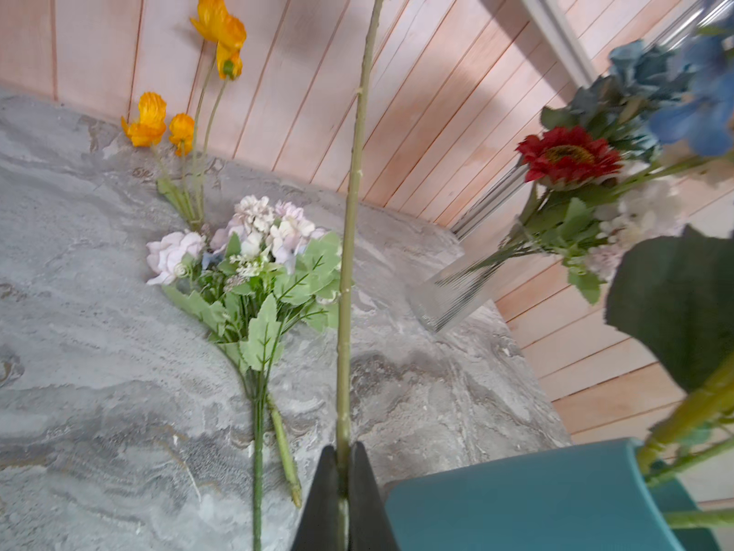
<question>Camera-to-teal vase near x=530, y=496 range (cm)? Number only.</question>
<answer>20.5</answer>
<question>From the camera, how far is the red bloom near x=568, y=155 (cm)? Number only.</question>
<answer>35.7</answer>
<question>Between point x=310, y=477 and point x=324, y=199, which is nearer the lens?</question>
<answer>point x=310, y=477</answer>
